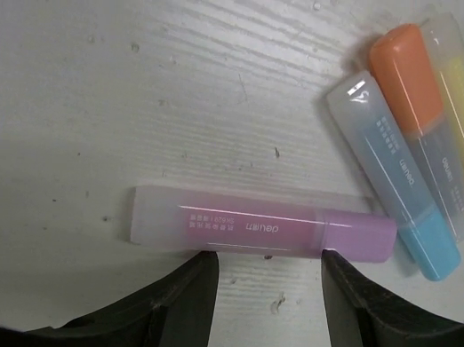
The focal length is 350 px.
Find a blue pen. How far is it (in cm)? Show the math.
Position in the image: (360, 110)
Edge pixels: (375, 189), (417, 168)
Span in the image = sqrt((417 - 375)^2 + (189 - 168)^2) = 47 px
Actual span: about 2.2 cm
Distance from the camera = focal length * actual span / span in the image = 350 * 2.2 / 47 = 16.4 cm
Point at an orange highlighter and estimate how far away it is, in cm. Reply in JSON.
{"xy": [401, 68], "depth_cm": 14.3}
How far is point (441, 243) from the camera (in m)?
0.18
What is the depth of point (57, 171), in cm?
12.0
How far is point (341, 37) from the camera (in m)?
0.15
